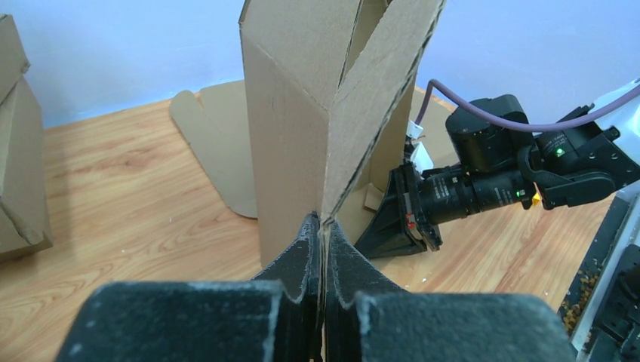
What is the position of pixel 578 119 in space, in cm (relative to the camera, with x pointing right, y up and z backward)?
(23.1, 5.9, -29.5)

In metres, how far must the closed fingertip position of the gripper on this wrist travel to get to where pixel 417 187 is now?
0.252

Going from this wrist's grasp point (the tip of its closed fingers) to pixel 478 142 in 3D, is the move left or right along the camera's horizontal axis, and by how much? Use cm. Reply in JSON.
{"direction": "right", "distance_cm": 14.7}

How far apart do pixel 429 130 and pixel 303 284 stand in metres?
0.661

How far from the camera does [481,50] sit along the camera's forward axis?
2.458ft

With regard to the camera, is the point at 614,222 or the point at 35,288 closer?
the point at 35,288

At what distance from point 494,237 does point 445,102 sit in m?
0.426

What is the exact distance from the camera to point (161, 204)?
44.1 centimetres

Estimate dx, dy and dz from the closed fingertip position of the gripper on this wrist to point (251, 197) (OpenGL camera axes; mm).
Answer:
(-106, -2, -322)

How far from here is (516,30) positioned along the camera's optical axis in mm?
682

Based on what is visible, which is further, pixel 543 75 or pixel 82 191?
pixel 543 75

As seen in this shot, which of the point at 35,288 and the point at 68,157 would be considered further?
the point at 68,157

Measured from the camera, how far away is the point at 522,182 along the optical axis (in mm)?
328

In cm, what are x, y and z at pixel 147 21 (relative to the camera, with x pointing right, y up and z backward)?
(-30.5, 27.9, -55.2)

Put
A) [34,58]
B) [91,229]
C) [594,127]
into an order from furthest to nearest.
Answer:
[34,58] → [91,229] → [594,127]

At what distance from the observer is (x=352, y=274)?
0.271 ft

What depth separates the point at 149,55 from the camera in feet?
1.919

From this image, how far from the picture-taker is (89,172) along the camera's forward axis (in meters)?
0.467

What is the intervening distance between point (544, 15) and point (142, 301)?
83.2 cm

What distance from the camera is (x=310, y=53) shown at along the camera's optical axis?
0.169m

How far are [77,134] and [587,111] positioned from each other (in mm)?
691

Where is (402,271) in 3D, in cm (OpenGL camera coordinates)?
(9.8, -11.2, -41.6)

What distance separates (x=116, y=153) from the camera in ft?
1.652

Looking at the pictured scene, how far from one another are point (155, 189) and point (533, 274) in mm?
538

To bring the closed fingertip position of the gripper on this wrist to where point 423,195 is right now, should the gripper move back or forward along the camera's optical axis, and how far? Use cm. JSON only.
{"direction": "forward", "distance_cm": 22.1}

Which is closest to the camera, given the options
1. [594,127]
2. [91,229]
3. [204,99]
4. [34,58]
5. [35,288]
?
[594,127]

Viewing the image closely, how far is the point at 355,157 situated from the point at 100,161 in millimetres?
505
